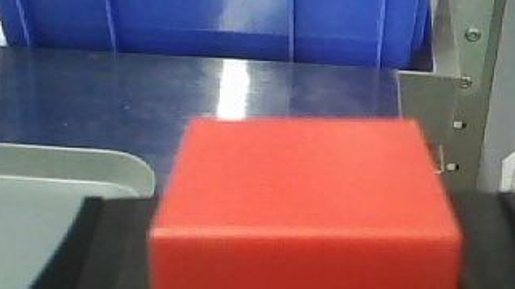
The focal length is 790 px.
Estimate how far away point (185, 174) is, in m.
0.091
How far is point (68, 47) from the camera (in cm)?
60.4
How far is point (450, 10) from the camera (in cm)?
64.9
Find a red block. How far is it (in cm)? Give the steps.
Location: (307, 243)
Edges: (151, 281), (456, 281)
Size in pixels = 456 − 151 = 305 px
Actual size ≈ 3.1 cm
Depth = focal length × actual size / size in pixels = 790 × 3.1 / 305 = 8.0 cm
